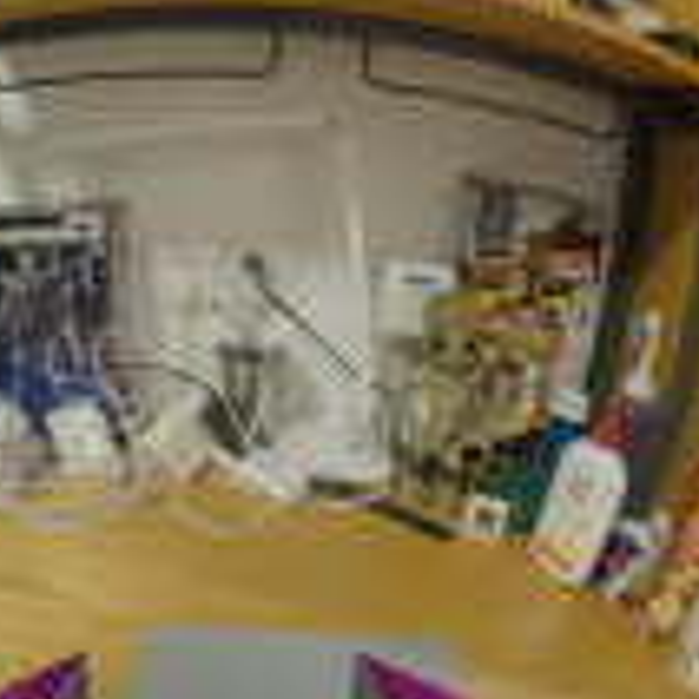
Q: depth check: the spot at pixel (577, 128) vs the spot at pixel (603, 154), which is farther
A: spot at pixel (603, 154)
Q: how far apart the spot at pixel (524, 530) and the spot at pixel (530, 695)
(Unit: mm) No need to be exact.
A: 235
Q: Need to know the nearer one: the spot at pixel (365, 16) or the spot at pixel (530, 695).
A: spot at pixel (530, 695)
Q: What distance is the spot at pixel (16, 365) from the camera at (mm)? No need to be exact.
A: 631
Q: is the spot at pixel (524, 530) closer than 300 millimeters to the camera
Answer yes or no.
A: No
Q: Depth reading at the spot at pixel (286, 326) (mm)? No need to be exact.
A: 740
